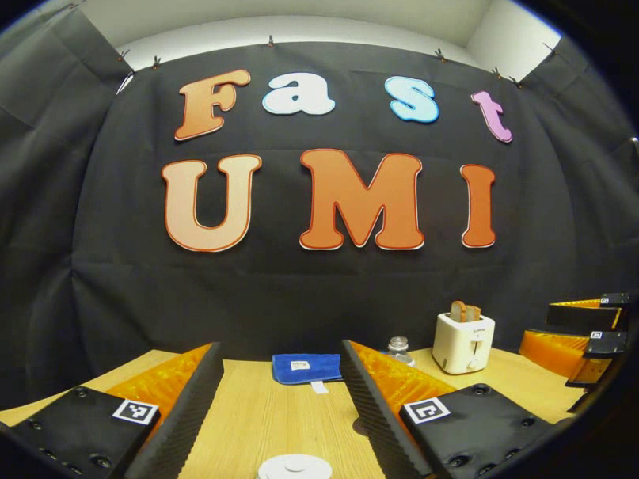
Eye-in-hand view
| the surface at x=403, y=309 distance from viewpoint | 0.689 meters |
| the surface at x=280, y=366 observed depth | 0.628 meters |
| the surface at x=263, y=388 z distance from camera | 0.526 meters |
